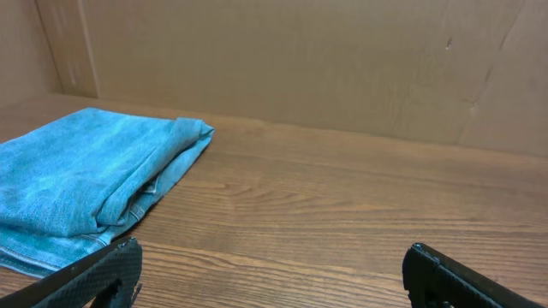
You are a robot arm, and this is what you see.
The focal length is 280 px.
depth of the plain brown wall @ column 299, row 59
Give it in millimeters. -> 562
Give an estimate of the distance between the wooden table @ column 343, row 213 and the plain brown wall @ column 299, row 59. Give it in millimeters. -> 332
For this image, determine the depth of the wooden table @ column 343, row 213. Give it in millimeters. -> 378
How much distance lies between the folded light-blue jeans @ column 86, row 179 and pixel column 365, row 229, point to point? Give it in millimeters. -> 333
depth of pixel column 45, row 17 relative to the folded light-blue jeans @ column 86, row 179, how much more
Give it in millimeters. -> 263
